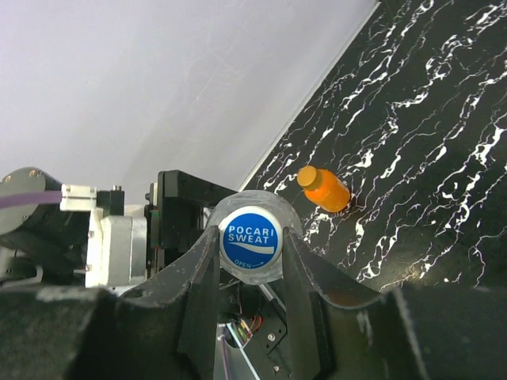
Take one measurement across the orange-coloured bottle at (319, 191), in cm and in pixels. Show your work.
Physical size: about 6.4 cm
Endpoints: (310, 201), (335, 175)
Apparent size = sqrt((335 - 310)^2 + (201 - 175)^2) = 36 px
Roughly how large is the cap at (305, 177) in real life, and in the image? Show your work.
Physical size: about 4.1 cm
Endpoints: (297, 177), (321, 177)
Apparent size = 321 - 297 = 24 px
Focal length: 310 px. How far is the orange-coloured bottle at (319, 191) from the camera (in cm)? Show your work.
Depth = focal length * physical size / apparent size = 310 * 6.4 / 36 = 55.1 cm
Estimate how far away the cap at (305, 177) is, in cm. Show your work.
Depth = focal length * physical size / apparent size = 310 * 4.1 / 24 = 53.0 cm
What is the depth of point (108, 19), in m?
0.54
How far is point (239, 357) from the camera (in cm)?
63.2
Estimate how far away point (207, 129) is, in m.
0.74
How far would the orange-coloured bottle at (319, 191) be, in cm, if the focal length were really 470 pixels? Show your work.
Depth = focal length * physical size / apparent size = 470 * 6.4 / 36 = 83.6 cm
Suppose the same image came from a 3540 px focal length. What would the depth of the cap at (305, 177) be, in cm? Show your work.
Depth = focal length * physical size / apparent size = 3540 * 4.1 / 24 = 604.7 cm
